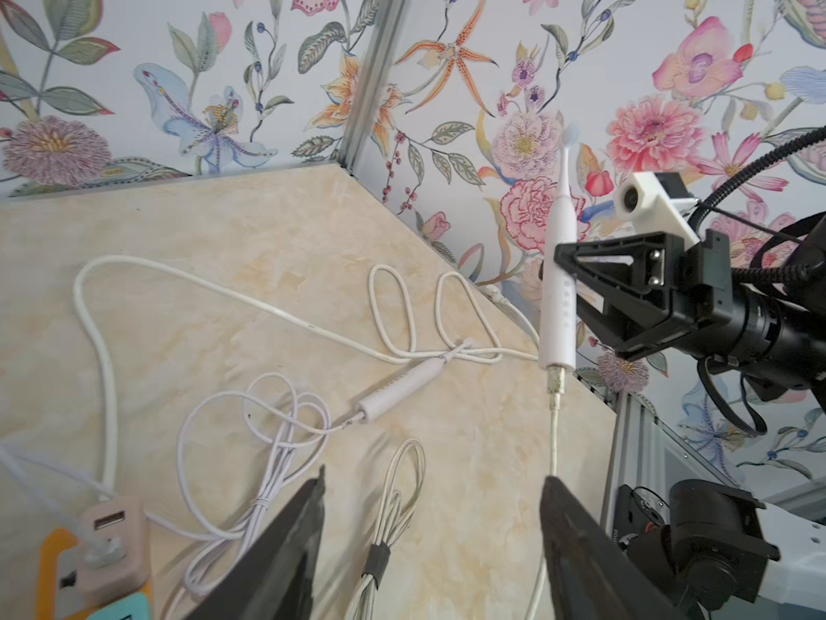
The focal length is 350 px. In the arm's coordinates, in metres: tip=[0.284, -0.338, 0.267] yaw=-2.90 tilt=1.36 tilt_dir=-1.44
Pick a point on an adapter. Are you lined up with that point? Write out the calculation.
Adapter: at (117, 539)
Where the gripper would land if lowered straight down: below the picture
Error right in the picture ≈ -0.107 m
Error up in the picture ≈ 0.026 m
Picture right, in the arm's axes = (cos(yaw), sin(yaw)) = (cos(-2.90), sin(-2.90)) = (-0.971, -0.239)
Picture up, in the arm's axes = (-sin(yaw), cos(yaw)) = (0.239, -0.971)
Move = error right × picture right + error up × picture up = -0.107 × (-0.971, -0.239) + 0.026 × (0.239, -0.971) = (0.110, 0.000) m
New position = tip + move = (0.284, -0.338) + (0.110, 0.000) = (0.394, -0.338) m
Length of the move = √(0.110² + 0.000²) = 0.110 m
Lined up (within 0.02 m)? 0.110 ≥ 0.02, so no
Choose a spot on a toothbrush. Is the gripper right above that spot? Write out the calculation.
Toothbrush: at (554, 300)
Where the gripper would land if lowered straight down: below the picture
Error right in the picture ≈ 0.102 m
Error up in the picture ≈ 0.147 m
Picture right, in the arm's axes = (cos(yaw), sin(yaw)) = (cos(-2.90), sin(-2.90)) = (-0.971, -0.239)
Picture up, in the arm's axes = (-sin(yaw), cos(yaw)) = (0.239, -0.971)
Move = error right × picture right + error up × picture up = 0.102 × (-0.971, -0.239) + 0.147 × (0.239, -0.971) = (-0.064, -0.167) m
New position = tip + move = (0.284, -0.338) + (-0.064, -0.167) = (0.220, -0.505) m
Length of the move = √((-0.064)² + (-0.167)²) = 0.179 m
Lined up (within 0.02 m)? 0.179 ≥ 0.02, so no
